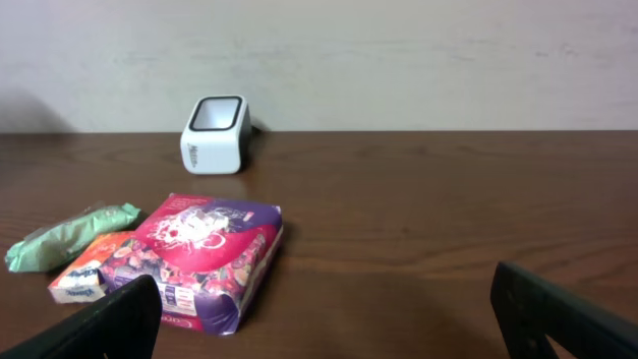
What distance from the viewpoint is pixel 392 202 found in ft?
1.329

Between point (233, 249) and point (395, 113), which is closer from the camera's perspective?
point (233, 249)

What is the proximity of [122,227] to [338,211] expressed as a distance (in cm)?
24.1

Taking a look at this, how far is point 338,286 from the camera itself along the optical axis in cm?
30.1

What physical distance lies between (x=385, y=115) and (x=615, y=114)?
0.368 m

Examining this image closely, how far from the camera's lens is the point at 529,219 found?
0.364m

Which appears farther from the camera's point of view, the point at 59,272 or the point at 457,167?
the point at 457,167

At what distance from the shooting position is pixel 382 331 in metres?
0.261

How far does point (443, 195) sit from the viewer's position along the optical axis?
412mm

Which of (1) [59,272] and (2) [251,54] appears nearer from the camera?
(1) [59,272]

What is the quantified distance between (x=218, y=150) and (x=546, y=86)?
0.518m

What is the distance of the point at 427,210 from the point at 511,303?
31.2 cm

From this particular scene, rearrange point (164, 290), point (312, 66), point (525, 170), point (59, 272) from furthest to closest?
1. point (312, 66)
2. point (525, 170)
3. point (59, 272)
4. point (164, 290)

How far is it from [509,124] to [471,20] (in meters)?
0.186

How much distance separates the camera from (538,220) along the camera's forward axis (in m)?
0.361

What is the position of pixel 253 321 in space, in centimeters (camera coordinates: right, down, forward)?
(-5.4, 11.9, 27.5)

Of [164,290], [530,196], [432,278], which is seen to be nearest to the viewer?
[164,290]

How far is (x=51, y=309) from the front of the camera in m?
0.296

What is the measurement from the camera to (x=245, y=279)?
0.257 m

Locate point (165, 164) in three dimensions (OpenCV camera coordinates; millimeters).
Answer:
(-247, -25, 528)

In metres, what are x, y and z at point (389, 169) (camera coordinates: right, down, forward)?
(0.100, -0.015, 0.473)

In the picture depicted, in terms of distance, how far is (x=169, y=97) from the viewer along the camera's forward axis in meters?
0.599

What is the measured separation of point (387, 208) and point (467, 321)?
159 millimetres
